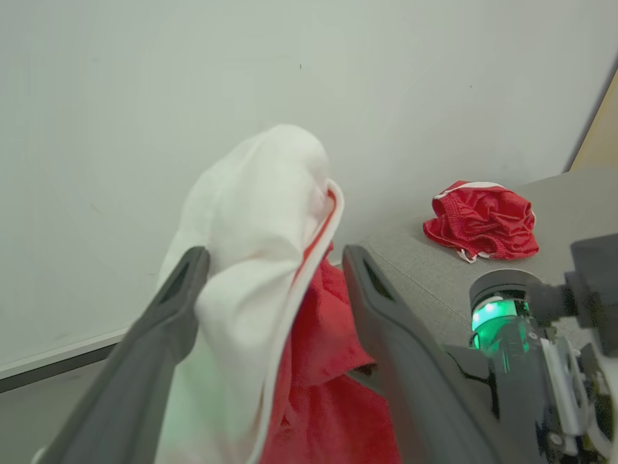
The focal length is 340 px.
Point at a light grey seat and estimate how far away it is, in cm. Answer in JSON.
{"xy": [592, 202], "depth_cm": 71.2}
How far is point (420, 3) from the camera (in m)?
0.720
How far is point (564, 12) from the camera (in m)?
0.953
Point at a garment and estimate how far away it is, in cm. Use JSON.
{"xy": [485, 221], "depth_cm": 55.1}
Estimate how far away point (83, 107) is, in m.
0.527
